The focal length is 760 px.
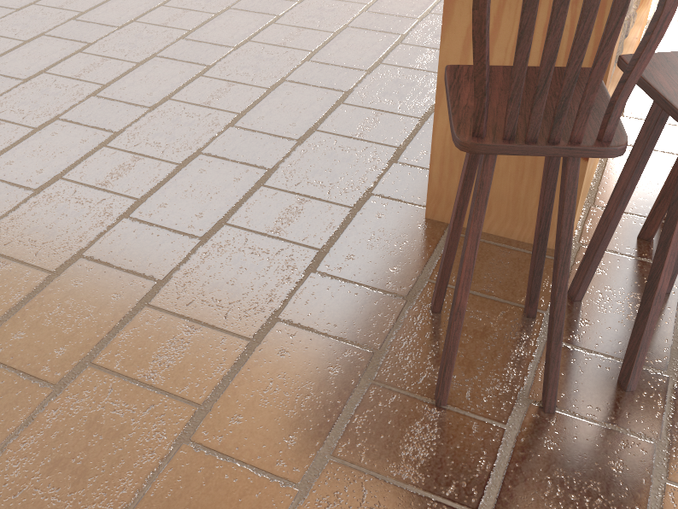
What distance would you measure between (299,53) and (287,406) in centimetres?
255

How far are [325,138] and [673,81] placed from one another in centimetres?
176

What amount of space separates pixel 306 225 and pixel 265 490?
1.19 meters

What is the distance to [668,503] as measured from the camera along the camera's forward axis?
1966 mm

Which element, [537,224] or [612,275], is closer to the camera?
[537,224]

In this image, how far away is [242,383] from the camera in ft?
7.43

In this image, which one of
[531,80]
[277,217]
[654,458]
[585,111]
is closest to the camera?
[585,111]

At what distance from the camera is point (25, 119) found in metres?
3.59

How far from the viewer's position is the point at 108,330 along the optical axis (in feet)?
8.00

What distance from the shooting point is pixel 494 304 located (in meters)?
2.55

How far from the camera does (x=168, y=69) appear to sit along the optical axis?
405 cm

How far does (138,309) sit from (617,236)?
1.76 meters

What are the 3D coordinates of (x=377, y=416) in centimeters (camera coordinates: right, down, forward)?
(11, 46, 217)

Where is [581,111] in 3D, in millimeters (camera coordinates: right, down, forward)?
(515, -305, 1637)

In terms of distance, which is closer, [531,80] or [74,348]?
[531,80]

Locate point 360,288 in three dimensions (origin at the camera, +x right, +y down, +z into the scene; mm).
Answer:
(74, 116, 2615)

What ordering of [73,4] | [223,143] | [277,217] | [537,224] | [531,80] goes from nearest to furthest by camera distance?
[531,80]
[537,224]
[277,217]
[223,143]
[73,4]

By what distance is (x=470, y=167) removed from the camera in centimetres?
208

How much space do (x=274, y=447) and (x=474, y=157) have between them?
3.15ft

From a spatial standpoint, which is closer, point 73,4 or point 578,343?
point 578,343

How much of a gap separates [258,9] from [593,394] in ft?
11.2

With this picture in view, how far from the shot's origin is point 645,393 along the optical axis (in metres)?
2.25

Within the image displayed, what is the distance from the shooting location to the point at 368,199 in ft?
10.0
